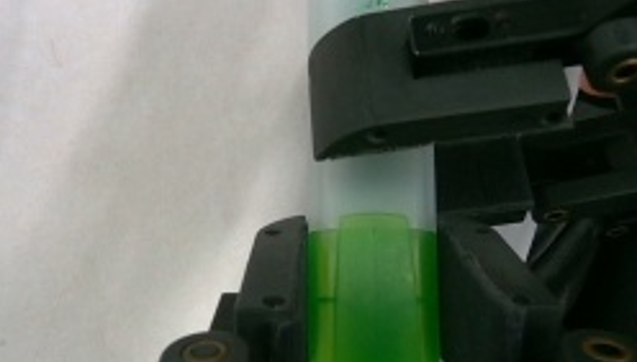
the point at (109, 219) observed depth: 158 mm
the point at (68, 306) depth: 151 mm
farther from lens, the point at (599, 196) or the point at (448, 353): the point at (599, 196)
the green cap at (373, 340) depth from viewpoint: 81 mm
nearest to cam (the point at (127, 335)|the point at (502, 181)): the point at (502, 181)
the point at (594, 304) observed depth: 270 mm
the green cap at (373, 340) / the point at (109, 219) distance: 103 mm
